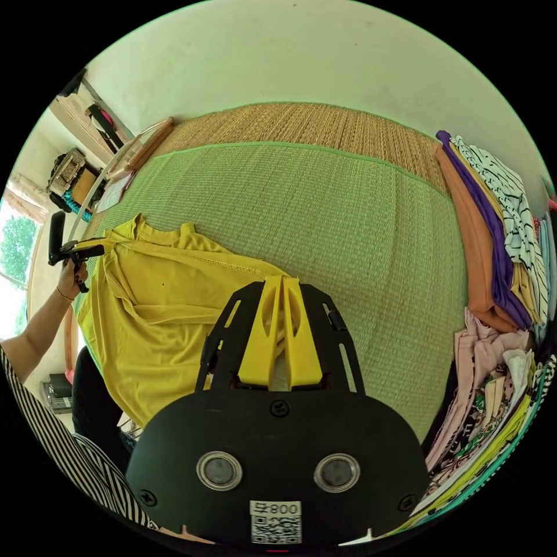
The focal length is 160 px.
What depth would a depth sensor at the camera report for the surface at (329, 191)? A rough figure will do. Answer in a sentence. The depth is 0.31 m.
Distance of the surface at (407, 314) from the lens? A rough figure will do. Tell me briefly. 0.24 m.
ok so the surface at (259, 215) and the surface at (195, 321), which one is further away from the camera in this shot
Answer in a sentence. The more distant is the surface at (259, 215).
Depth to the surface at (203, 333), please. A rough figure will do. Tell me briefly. Roughly 0.27 m.
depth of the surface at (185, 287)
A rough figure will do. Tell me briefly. Depth: 0.30 m.
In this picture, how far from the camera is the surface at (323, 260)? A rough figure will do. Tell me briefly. Somewhere near 0.28 m.
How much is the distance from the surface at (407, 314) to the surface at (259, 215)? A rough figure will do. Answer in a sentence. I get 0.35 m.
